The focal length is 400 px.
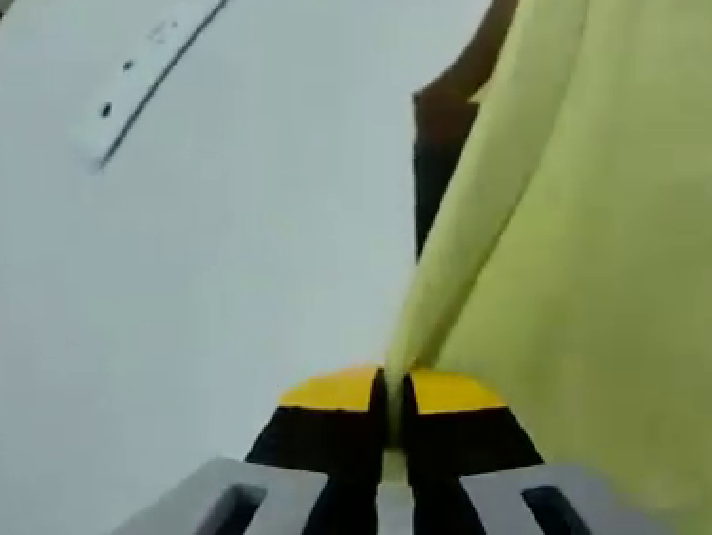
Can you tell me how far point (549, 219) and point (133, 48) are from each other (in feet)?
0.884

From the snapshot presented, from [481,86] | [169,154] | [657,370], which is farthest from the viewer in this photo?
[169,154]

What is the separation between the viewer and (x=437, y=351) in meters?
0.142

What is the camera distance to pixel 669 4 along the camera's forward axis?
0.134 meters

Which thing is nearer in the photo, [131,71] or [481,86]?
[481,86]

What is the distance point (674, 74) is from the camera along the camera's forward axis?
5.06 inches

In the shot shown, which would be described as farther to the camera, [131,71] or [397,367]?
[131,71]

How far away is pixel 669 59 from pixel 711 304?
4.69 inches

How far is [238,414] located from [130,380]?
0.061 meters

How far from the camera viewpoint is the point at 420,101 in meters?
0.151

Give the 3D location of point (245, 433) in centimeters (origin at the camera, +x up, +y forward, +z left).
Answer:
(-6.6, 14.6, 4.4)

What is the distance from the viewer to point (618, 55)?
141 mm

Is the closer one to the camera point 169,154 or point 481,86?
point 481,86

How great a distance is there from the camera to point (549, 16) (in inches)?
5.86

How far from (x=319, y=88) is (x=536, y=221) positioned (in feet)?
0.360

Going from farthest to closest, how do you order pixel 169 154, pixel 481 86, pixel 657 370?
1. pixel 169 154
2. pixel 481 86
3. pixel 657 370

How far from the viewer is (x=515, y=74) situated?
14.7cm

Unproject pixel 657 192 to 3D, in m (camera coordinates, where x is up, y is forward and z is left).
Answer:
(0.025, 0.125, -0.119)

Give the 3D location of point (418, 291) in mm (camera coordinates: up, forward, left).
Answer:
(-9, 143, -22)

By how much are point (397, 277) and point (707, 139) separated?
0.488ft

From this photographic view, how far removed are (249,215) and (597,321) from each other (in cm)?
14.2

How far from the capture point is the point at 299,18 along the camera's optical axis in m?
0.181

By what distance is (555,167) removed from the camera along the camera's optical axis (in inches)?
5.64
